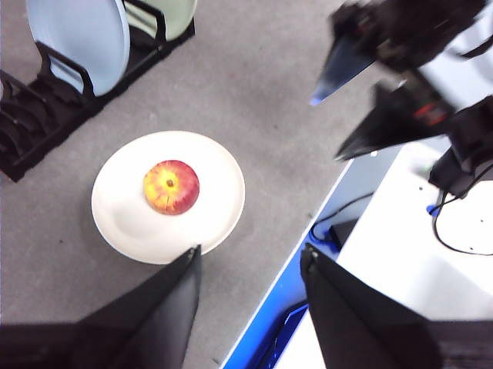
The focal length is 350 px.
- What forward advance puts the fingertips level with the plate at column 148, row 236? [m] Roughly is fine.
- About 0.29 m along the axis.
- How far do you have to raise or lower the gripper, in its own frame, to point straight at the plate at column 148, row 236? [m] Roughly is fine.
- Shift 0.15 m down.
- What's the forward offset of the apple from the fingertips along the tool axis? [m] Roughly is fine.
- About 0.31 m along the axis.
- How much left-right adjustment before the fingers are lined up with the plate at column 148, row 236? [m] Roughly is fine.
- About 0.14 m left, I think.
